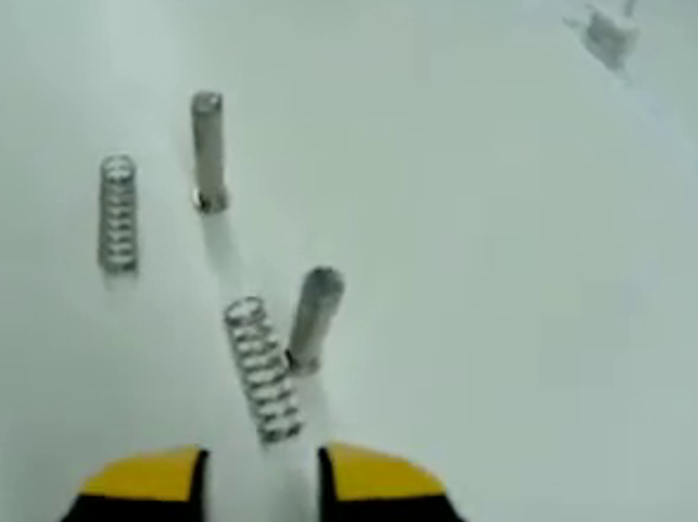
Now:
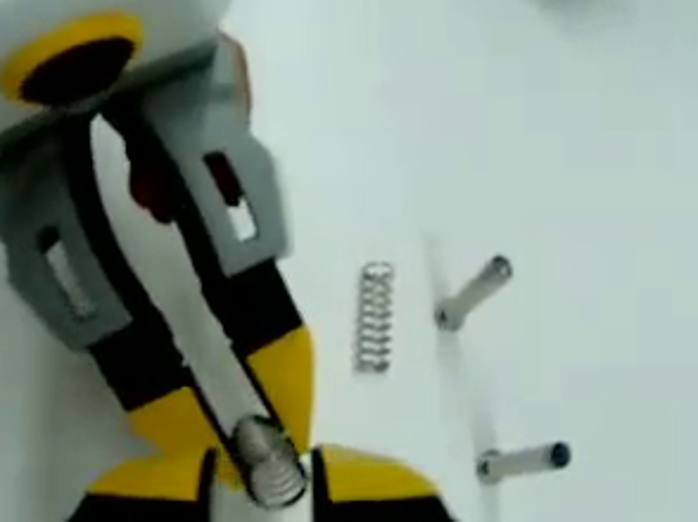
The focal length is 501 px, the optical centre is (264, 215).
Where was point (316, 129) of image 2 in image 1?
[69, 73]
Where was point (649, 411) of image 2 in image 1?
[524, 257]
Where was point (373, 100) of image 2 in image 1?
[128, 36]
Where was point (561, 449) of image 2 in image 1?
[328, 277]
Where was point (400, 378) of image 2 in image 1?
[163, 275]
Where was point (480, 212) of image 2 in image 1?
[246, 100]
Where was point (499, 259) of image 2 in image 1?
[208, 97]
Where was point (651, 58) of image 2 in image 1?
out of view
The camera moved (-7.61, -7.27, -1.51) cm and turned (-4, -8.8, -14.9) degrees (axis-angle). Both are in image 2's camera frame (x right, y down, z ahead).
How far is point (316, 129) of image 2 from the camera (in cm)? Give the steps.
Match in image 1: (69, 73)
Lens distortion: too large to triangulate
Depth ≈ 29.1 cm
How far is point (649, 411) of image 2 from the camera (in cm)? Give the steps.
Match in image 1: (524, 257)
Lens distortion: too large to triangulate
Depth ≈ 20.8 cm
